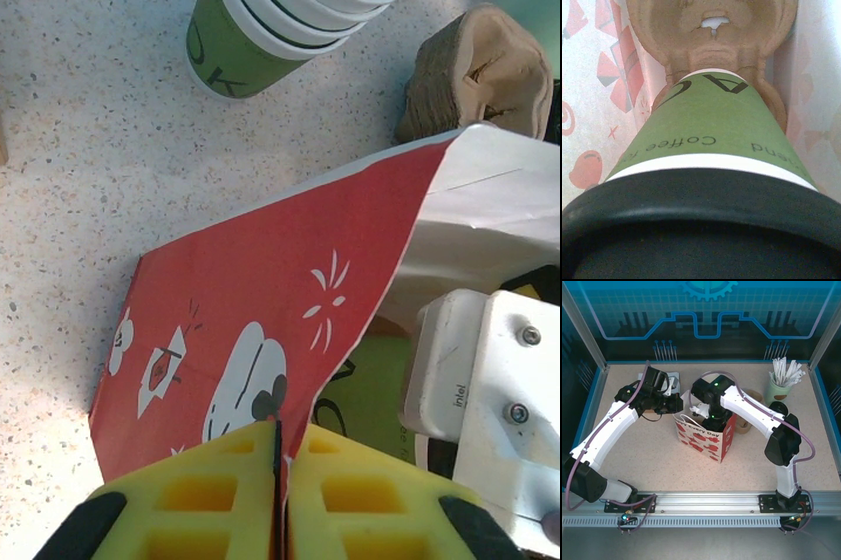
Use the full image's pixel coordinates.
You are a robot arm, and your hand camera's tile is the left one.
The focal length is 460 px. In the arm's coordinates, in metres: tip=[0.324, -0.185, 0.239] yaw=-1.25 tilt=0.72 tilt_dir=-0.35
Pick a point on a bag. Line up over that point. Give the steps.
Bag: at (252, 314)
Where the gripper would land: (228, 415)
Error right in the picture ≈ 0.003 m
Error up in the picture ≈ 0.027 m
Picture right, in the arm's axes = (cos(yaw), sin(yaw)) = (cos(-1.25), sin(-1.25)) = (0.315, -0.949)
Picture up, in the arm's axes = (-sin(yaw), cos(yaw)) = (0.949, 0.315)
Move = error right × picture right + error up × picture up = 0.003 × (0.315, -0.949) + 0.027 × (0.949, 0.315) = (0.027, 0.006) m
New position = tip + move = (0.324, -0.185) + (0.027, 0.006) = (0.351, -0.179) m
Distance to move = √(0.027² + 0.006²) = 0.028 m
Lined up before moving (within 0.02 m)? 0.028 ≥ 0.02, so no
